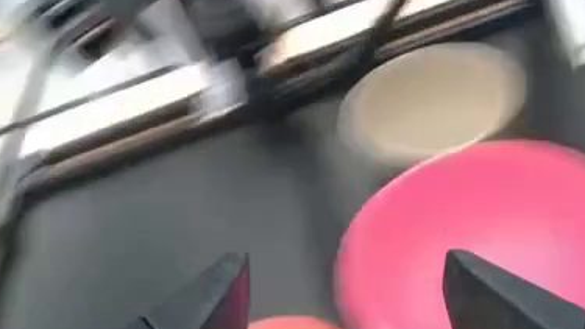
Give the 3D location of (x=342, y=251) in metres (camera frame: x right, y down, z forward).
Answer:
(0.047, 0.082, 0.467)

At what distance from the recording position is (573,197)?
0.890 feet

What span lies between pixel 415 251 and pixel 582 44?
39.2cm

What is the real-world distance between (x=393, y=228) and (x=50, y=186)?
0.56m

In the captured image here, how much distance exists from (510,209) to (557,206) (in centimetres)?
2.6

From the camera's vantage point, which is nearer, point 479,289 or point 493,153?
point 479,289

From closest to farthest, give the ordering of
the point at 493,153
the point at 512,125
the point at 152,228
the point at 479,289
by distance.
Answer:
1. the point at 479,289
2. the point at 493,153
3. the point at 512,125
4. the point at 152,228

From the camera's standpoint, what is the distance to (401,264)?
302mm

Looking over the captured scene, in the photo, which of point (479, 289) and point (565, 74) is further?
point (565, 74)

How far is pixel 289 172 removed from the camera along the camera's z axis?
22.64 inches

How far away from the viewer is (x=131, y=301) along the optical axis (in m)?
0.52

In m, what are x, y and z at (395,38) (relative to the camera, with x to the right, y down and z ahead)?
(0.135, -0.164, 0.665)

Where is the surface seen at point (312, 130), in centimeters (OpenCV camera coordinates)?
(2.5, -4.0, 61.1)

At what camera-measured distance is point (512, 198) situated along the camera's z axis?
0.29m

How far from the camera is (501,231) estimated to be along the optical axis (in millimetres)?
289

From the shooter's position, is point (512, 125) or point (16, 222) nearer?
point (512, 125)

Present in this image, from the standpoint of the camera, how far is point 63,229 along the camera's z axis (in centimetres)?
63.8

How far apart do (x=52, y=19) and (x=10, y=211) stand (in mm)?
452

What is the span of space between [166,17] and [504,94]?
1.012ft

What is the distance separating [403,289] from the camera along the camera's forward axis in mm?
292

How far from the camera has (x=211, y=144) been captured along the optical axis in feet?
2.16

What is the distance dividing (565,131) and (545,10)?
0.669ft

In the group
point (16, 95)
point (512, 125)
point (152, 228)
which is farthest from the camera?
point (16, 95)
